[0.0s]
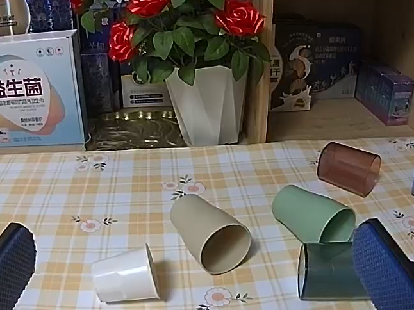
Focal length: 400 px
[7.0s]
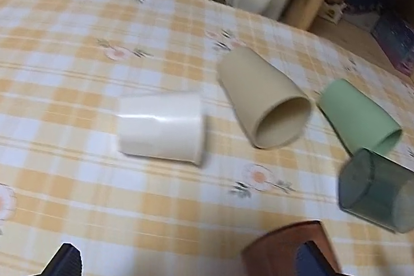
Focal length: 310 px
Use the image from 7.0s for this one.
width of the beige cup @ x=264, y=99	6.6 cm
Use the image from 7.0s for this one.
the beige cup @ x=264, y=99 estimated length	12.3 cm
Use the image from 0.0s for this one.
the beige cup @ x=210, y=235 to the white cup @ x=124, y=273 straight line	10.5 cm
